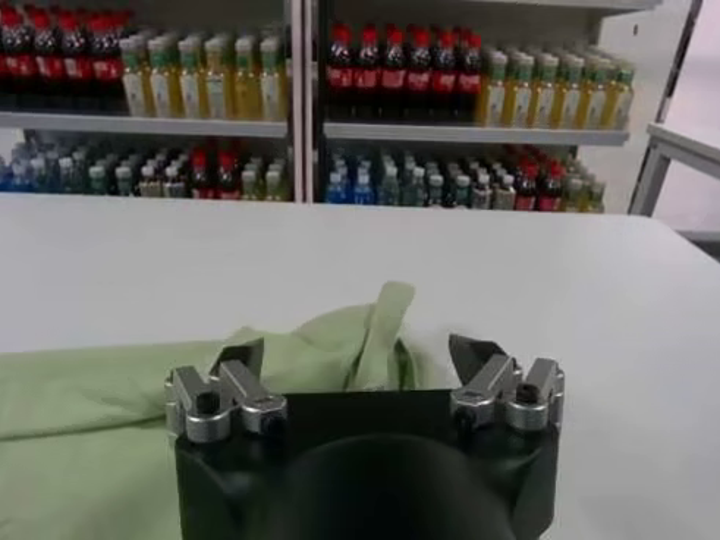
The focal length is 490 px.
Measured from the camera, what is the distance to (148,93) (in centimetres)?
132.8

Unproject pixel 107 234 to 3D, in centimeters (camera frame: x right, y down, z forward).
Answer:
(-25.8, -3.7, 50.1)

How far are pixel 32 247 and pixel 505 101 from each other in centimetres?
123.2

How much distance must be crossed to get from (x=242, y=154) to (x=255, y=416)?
1.447 metres

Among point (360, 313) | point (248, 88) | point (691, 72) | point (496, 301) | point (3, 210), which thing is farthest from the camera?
point (691, 72)

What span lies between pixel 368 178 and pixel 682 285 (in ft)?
3.515

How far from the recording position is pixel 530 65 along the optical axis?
131.6 cm

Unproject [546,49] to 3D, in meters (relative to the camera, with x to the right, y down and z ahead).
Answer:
(0.581, -0.688, 1.505)

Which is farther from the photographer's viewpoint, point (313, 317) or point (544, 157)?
point (544, 157)

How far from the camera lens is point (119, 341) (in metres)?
0.348

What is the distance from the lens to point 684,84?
6.530 feet

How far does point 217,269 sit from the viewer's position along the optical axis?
0.446m

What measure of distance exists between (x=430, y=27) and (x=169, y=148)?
909mm

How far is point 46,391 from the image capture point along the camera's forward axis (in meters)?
0.299

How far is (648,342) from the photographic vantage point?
0.372 metres

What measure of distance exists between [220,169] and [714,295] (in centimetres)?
127.4

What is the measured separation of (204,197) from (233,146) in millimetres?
212

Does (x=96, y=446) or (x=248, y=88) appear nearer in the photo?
(x=96, y=446)

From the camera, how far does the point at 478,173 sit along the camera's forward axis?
147.7 centimetres

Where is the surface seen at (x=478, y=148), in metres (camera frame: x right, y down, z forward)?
(0.400, -0.407, 1.632)

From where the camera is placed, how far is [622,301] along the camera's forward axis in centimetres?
42.4

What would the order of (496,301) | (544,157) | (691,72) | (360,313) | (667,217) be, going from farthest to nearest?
(667,217) > (691,72) > (544,157) > (496,301) > (360,313)
